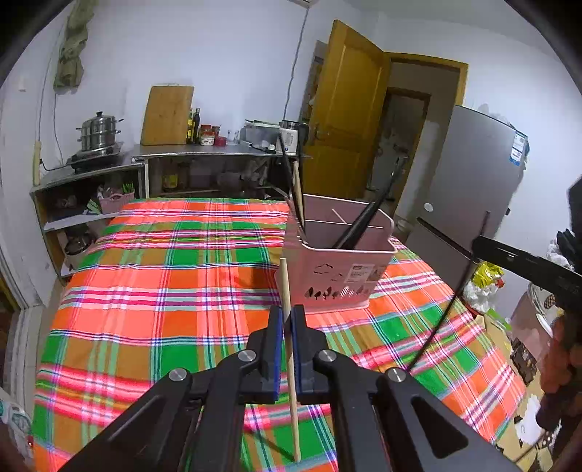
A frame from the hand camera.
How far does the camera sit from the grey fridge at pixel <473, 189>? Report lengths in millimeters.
The depth is 853mm.
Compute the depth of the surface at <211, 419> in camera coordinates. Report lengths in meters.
0.048m.
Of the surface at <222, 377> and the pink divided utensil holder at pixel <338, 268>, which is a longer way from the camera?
That would be the pink divided utensil holder at pixel <338, 268>.
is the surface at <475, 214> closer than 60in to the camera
Yes
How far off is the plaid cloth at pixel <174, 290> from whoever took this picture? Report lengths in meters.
Around 0.285m.
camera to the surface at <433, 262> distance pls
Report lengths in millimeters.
I'd estimate 1133mm.
